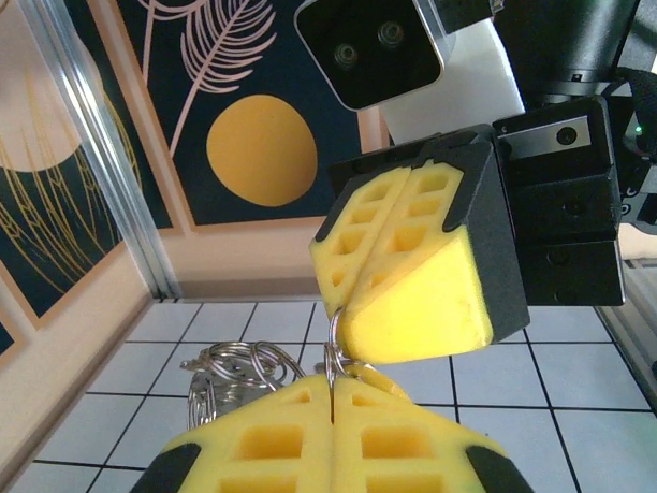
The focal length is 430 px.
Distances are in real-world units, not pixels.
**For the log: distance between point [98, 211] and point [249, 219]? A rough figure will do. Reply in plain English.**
It's about 0.24 m.

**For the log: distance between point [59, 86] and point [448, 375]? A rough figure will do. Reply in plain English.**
It's about 0.68 m.

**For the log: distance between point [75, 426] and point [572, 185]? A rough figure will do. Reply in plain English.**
It's about 0.62 m.

